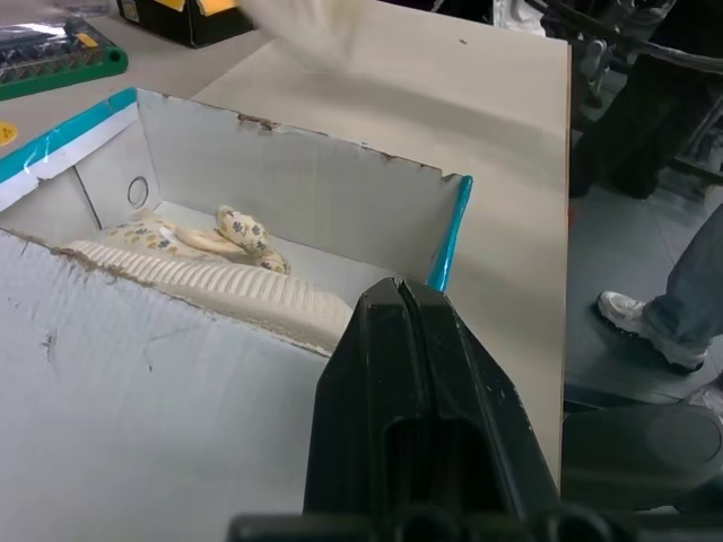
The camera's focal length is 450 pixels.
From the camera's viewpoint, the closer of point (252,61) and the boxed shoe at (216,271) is the boxed shoe at (216,271).
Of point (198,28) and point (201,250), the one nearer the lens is point (201,250).
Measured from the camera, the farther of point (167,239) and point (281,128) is point (281,128).
